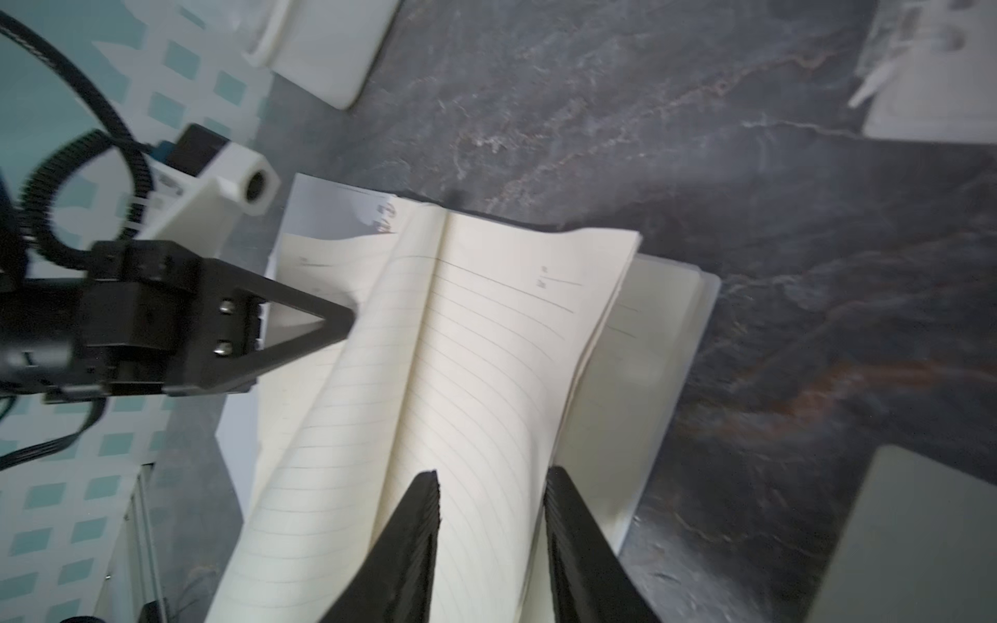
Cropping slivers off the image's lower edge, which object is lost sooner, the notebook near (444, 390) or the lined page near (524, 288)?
the notebook
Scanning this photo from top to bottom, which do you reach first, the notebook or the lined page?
the lined page
